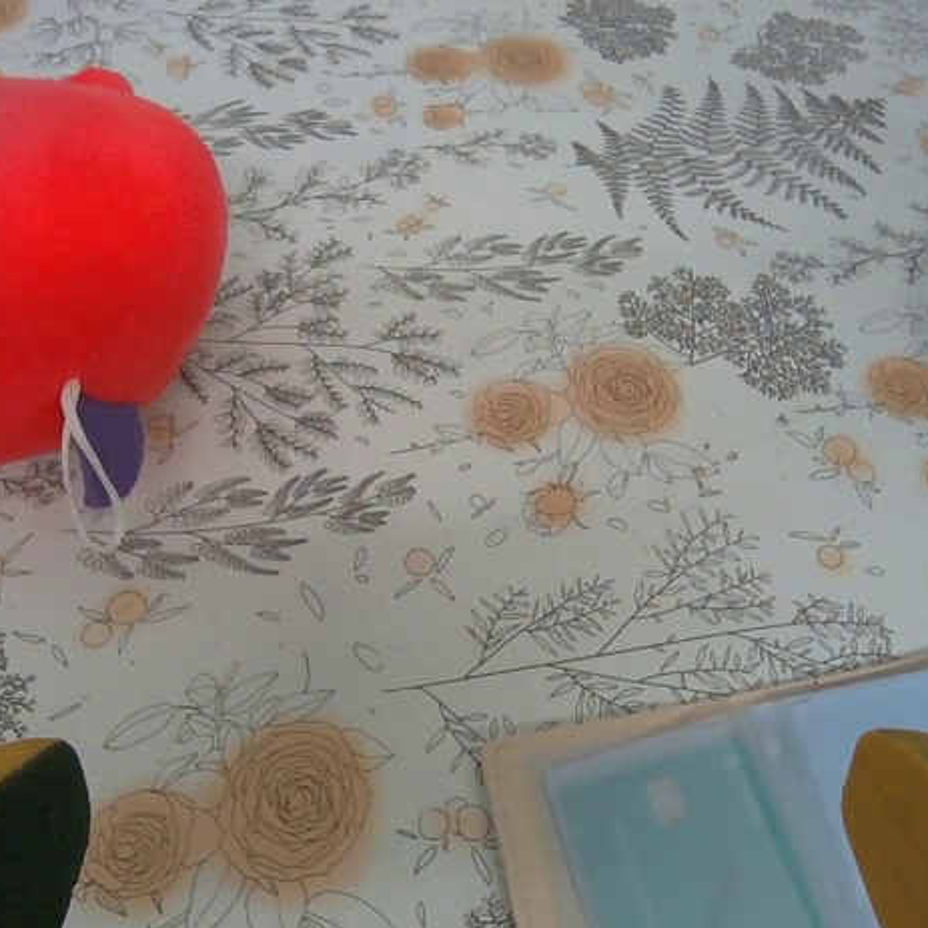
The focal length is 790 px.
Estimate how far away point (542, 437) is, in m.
0.273
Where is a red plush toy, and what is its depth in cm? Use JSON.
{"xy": [21, 235], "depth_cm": 18.8}
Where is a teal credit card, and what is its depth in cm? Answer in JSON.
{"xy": [684, 870], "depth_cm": 20.7}
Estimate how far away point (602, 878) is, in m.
0.207
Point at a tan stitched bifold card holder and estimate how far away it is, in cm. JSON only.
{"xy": [550, 922], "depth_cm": 20.1}
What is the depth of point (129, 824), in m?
0.209
